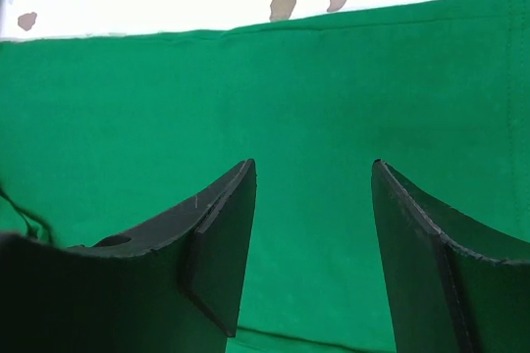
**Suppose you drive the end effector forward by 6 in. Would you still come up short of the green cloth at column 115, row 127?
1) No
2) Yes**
1) No

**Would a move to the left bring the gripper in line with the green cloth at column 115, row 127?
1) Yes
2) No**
1) Yes

